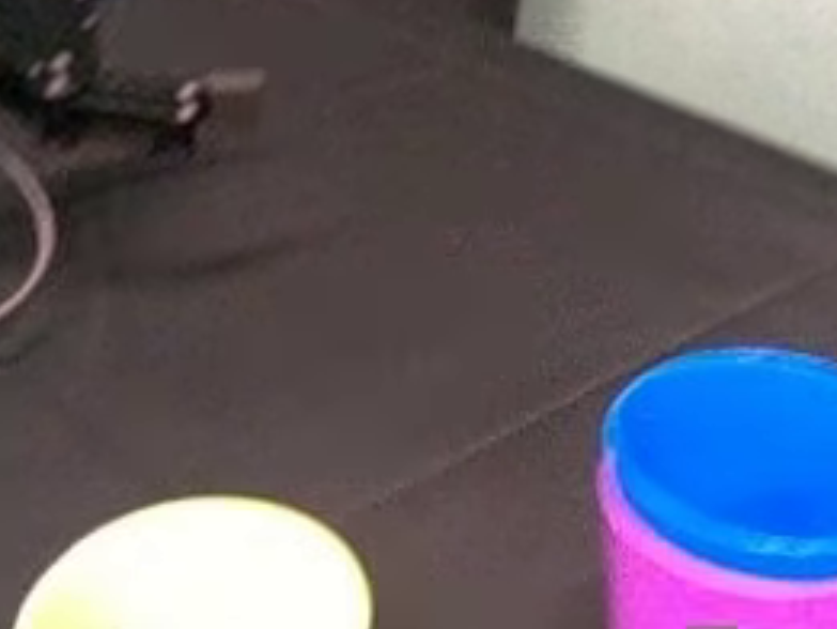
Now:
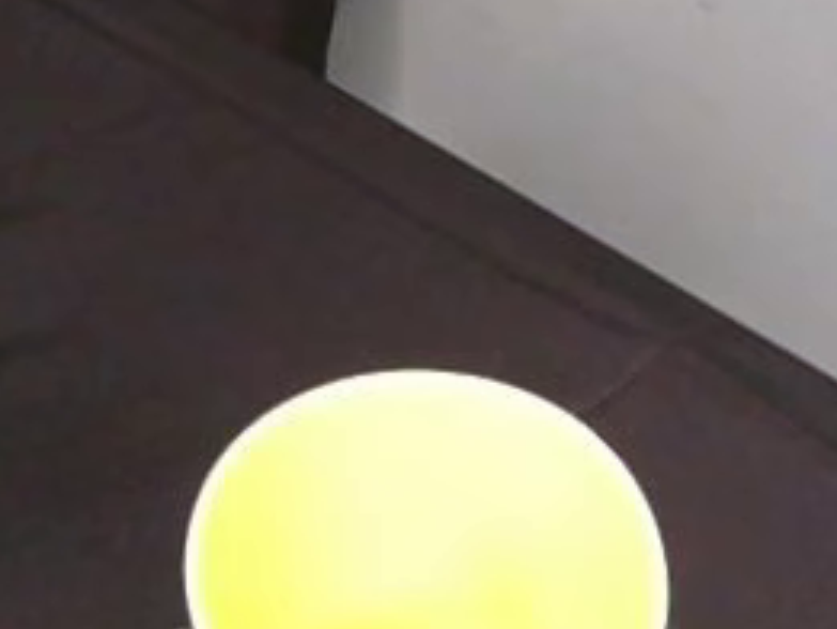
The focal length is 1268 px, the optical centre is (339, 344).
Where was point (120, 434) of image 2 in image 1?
[398, 301]
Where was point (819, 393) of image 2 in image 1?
out of view
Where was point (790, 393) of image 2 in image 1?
out of view
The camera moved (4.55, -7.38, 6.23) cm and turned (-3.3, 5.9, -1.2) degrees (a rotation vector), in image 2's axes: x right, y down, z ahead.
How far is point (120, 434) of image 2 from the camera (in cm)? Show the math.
Same point in image 1: (398, 301)
Lens distortion: small
Corrected for the turn = (398, 301) rotated by (3.3, -5.9, 1.2) degrees = (269, 227)
Shift in y = 227 - 434 = -207 px
Pixels from centre = 227 - 344 = -117 px
Depth = (focal length × move down - pixels from centre × move ahead) / shift = (1268 × (-7.38) - (-117) × 6.23) / (-207) = (-9357.84 - (-728.91)) / (-207) = -8628.93 / (-207) = 41.7 cm
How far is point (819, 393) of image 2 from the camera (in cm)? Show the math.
Same point in image 1: out of view, so can't triangulate
Depth ≈ 44.4 cm
